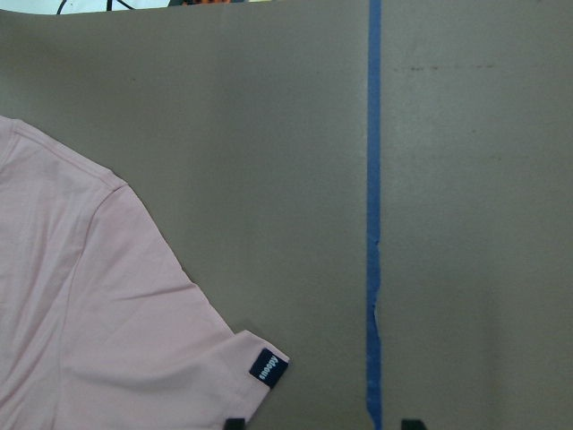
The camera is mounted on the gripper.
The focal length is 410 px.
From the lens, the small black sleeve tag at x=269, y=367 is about 29.1 centimeters away.
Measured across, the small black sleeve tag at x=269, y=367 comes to 2.0 centimeters.
